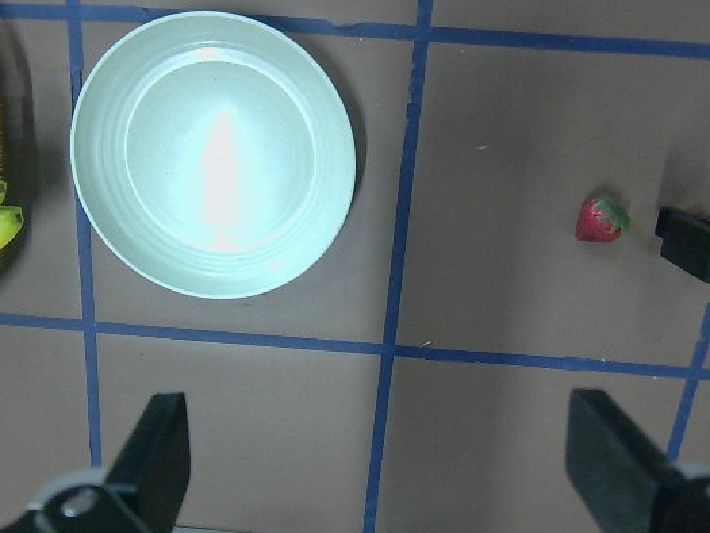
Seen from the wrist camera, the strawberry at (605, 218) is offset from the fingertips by 6.5 in right.
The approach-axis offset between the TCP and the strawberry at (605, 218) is 10.8 in.
